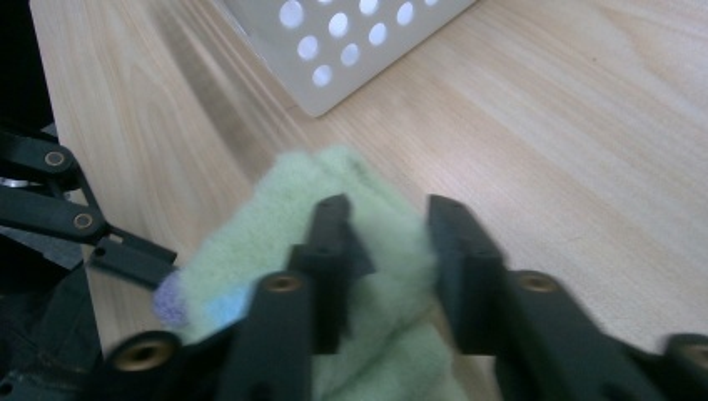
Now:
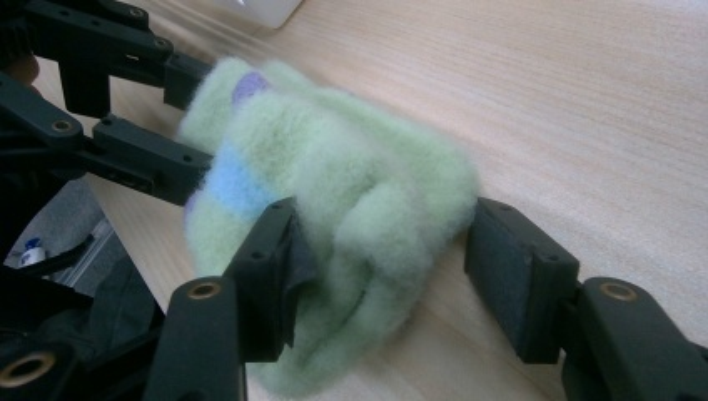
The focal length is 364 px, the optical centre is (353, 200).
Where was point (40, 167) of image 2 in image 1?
moved
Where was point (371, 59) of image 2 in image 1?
[407, 205]
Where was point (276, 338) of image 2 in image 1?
on the gripper
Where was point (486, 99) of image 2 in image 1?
hidden
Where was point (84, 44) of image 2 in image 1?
moved
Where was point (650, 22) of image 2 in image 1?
out of view
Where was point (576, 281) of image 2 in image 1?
on the gripper
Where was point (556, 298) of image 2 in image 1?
on the gripper
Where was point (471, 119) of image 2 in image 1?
hidden
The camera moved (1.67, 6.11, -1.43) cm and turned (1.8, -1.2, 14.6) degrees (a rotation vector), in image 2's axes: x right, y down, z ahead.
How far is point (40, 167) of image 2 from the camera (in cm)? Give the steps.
Same point in image 1: it moved, so can't triangulate
Estimated depth ≈ 11.1 cm
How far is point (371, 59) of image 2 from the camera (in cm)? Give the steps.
Same point in image 1: (407, 205)
Lens distortion: small
With the camera's turn undone = (407, 205) rotated by (-1.8, 1.2, -14.6) degrees = (416, 202)
Parallax in y = 202 - 59 = 143 px
Pixels from centre = 202 - 200 = 2 px
Depth = (focal length · move down - pixels from centre · move ahead) / parallax = (364 · 6.11 - 2 · (-1.43)) / 143 = (2224.04 - (-2.86)) / 143 = 2226.9 / 143 = 15.6 cm
